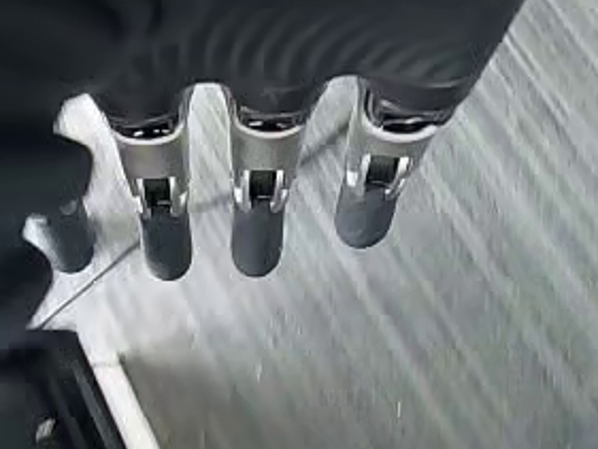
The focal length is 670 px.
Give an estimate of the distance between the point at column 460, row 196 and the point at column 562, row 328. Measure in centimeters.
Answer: approx. 14.5 cm
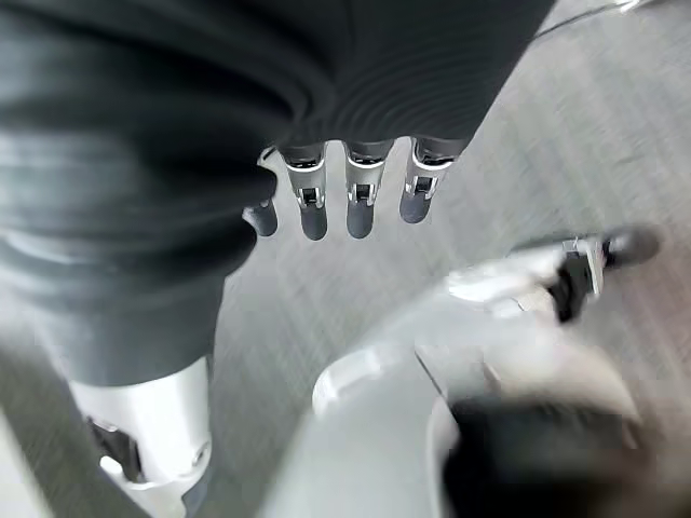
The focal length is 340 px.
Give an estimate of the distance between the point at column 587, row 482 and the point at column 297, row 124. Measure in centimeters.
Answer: approx. 22.4 cm
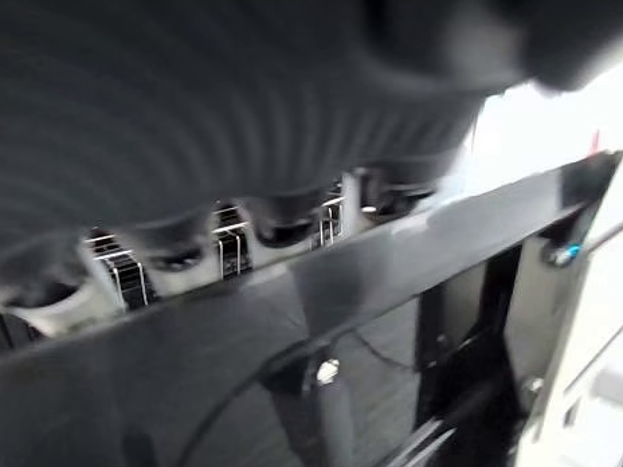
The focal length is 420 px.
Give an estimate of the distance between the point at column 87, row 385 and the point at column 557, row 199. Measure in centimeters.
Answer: approx. 19.2 cm
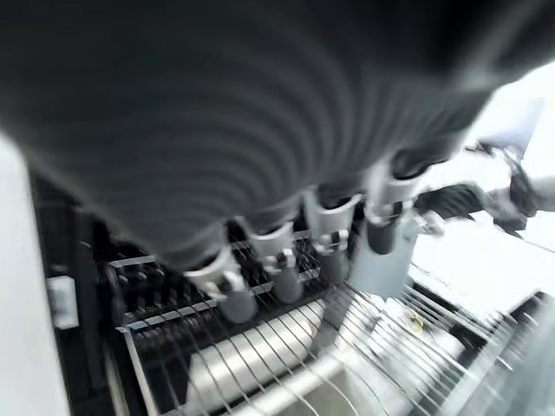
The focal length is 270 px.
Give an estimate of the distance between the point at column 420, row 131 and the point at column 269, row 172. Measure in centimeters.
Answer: approx. 5.5 cm
